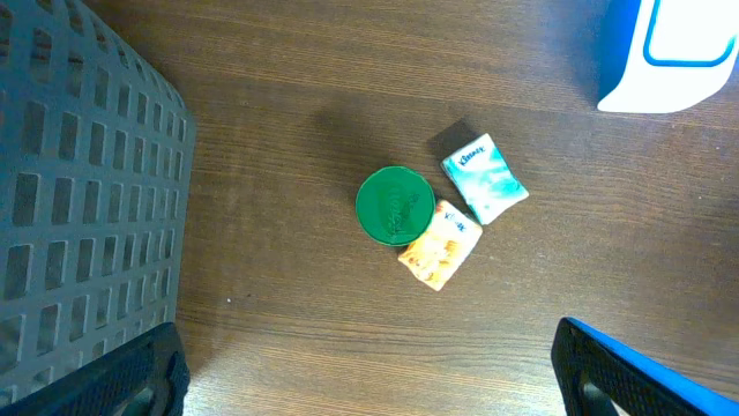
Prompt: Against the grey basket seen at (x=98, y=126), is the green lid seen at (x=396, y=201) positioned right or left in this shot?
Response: Right

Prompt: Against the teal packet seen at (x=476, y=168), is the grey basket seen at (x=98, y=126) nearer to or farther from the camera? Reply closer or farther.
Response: Closer

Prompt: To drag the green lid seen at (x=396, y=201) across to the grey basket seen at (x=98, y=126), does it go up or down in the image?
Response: Up

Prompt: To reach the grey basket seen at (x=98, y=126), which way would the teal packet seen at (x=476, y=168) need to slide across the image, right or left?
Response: Left

